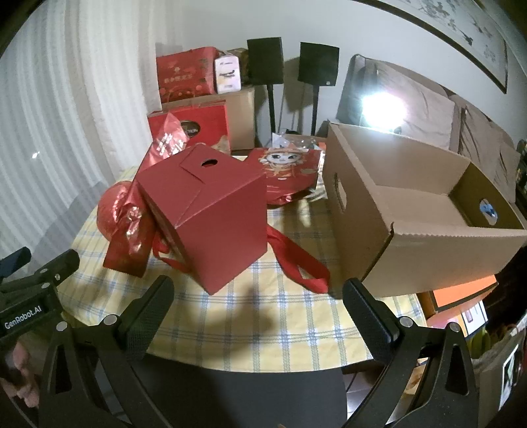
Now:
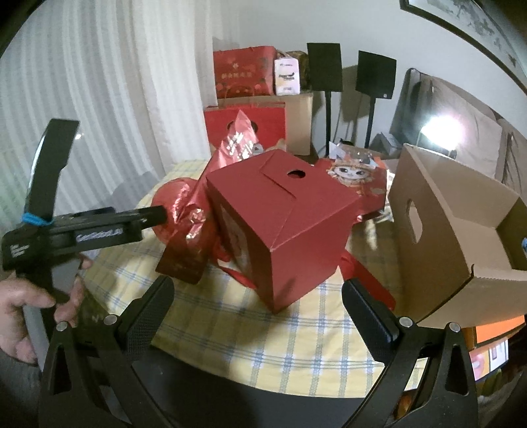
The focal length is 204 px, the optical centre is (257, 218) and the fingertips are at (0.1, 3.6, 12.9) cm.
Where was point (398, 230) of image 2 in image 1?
[331, 206]
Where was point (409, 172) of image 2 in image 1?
[334, 148]
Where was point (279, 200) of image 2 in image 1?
[190, 186]
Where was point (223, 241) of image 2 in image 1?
[162, 235]
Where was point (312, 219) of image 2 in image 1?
[215, 198]
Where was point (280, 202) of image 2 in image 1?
[190, 188]
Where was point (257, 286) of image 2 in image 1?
[190, 270]
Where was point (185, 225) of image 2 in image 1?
[124, 222]
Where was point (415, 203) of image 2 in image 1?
[339, 176]
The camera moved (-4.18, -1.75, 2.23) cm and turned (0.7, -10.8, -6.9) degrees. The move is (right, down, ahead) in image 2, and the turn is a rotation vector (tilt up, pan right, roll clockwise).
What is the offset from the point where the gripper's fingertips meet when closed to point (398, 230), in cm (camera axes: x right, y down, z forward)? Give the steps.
Same point in image 1: (331, 206)
Lens distortion: too large to triangulate
Depth by eye: about 25.1 cm
Right of the camera: about 21.0 cm
Down from the camera: about 1.8 cm
From the fingertips = (right, down, depth) - fingertips = (21.0, 1.8, 25.1) - (0.1, 3.6, 12.9) = (20.9, -1.8, 12.2) cm
Between the fingers? no
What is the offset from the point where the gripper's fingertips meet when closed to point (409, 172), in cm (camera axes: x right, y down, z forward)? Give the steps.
Same point in image 1: (334, 148)
Lens distortion: too large to triangulate
Depth by eye: about 21.8 cm
Right of the camera: about 20.9 cm
Down from the camera: about -6.4 cm
From the fingertips = (right, down, depth) - fingertips = (20.9, -6.4, 21.8) - (0.1, 3.6, 12.9) = (20.8, -10.0, 8.9) cm
Between the fingers? no
